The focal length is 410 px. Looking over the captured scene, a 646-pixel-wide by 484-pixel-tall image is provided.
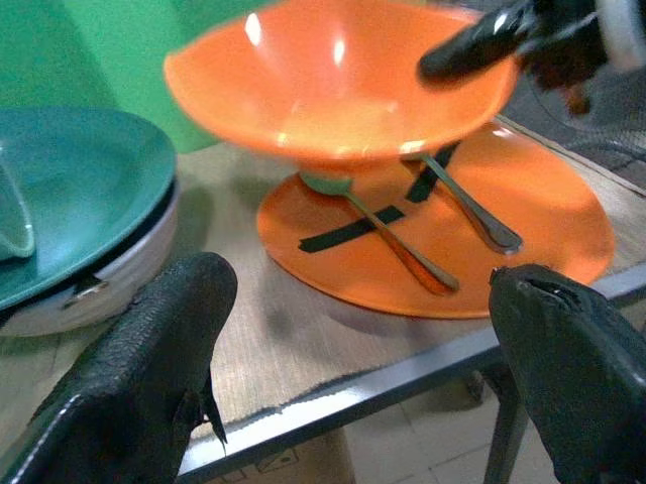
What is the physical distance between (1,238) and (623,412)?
0.797ft

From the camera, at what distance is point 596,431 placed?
0.064 m

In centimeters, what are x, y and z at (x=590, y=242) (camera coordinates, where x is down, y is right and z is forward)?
(0.0, 15.7, 24.3)

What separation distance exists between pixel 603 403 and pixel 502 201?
247 millimetres

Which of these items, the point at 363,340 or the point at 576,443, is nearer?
the point at 576,443

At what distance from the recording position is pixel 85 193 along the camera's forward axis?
0.913 ft

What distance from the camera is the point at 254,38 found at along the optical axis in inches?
10.76

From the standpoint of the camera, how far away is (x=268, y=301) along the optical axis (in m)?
0.260

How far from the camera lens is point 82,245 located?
0.794 ft

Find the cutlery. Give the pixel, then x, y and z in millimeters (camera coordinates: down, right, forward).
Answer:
(487, 224), at (-12, 106, 272)

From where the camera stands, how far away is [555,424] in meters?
0.073

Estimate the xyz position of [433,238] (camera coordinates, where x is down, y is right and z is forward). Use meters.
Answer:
(-0.003, 0.071, 0.273)

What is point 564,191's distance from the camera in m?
0.281

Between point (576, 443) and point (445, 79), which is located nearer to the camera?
point (576, 443)

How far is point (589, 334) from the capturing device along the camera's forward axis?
0.217 ft

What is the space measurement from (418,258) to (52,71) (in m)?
0.355

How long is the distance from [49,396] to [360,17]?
0.291 metres

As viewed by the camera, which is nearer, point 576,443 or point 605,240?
point 576,443
